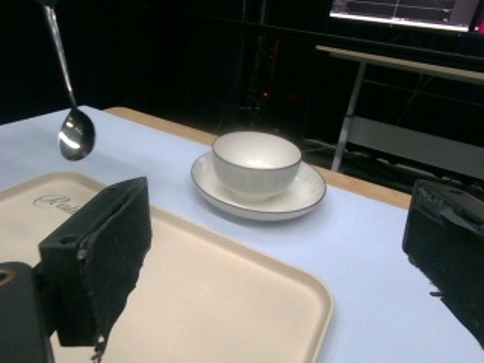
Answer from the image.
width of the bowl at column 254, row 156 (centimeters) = 10
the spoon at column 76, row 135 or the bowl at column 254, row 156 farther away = bowl
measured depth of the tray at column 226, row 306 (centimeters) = 28
